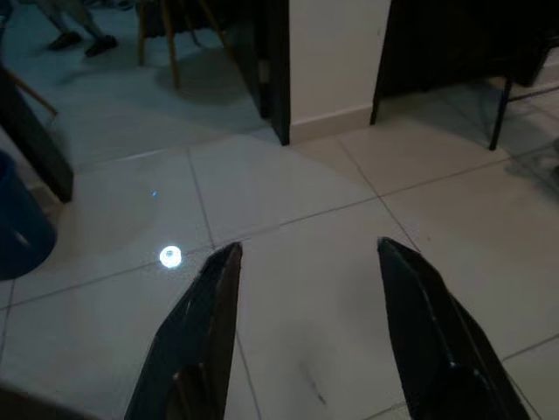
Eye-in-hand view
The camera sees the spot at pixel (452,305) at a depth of 7.5 centimeters.
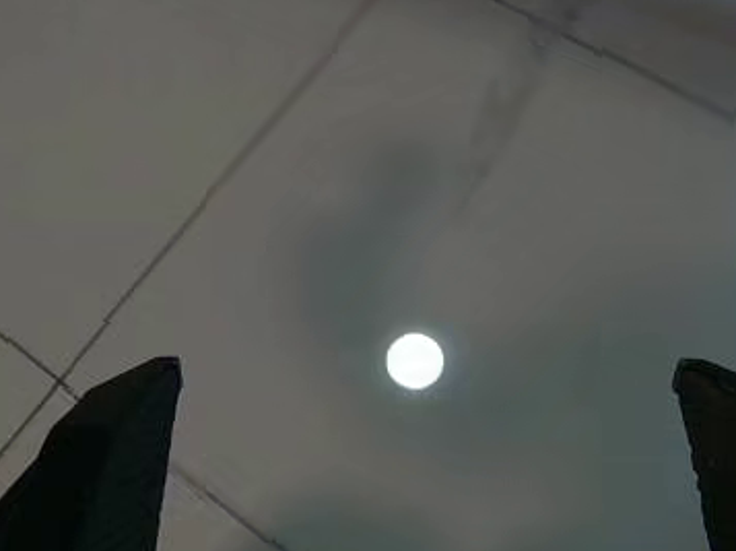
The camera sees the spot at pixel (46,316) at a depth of 79.7 centimeters.
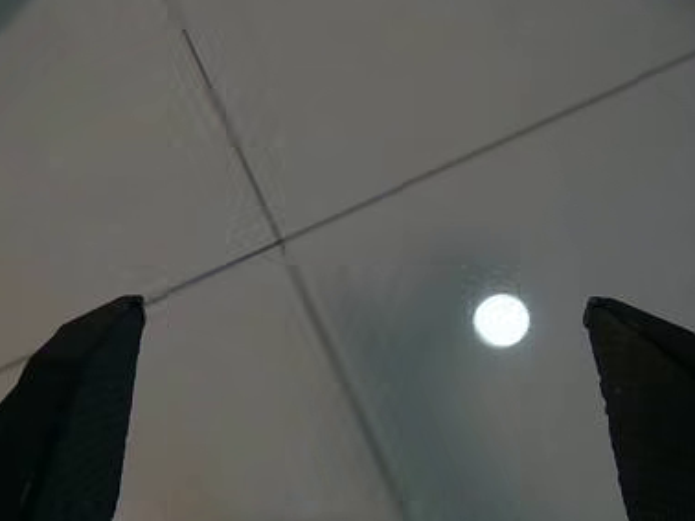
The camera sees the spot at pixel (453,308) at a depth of 72.5 centimeters.
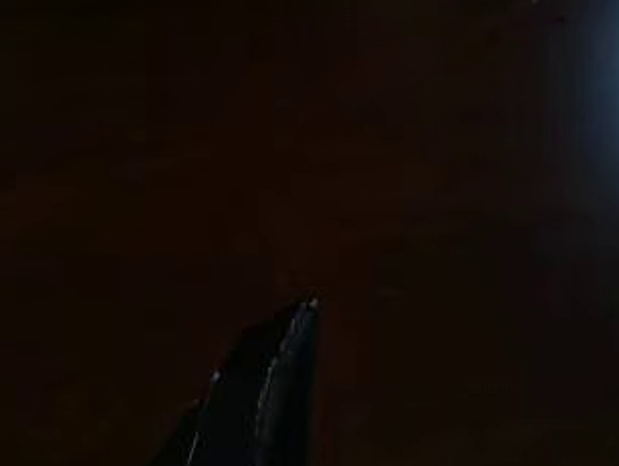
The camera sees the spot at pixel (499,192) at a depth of 21.3 centimeters.
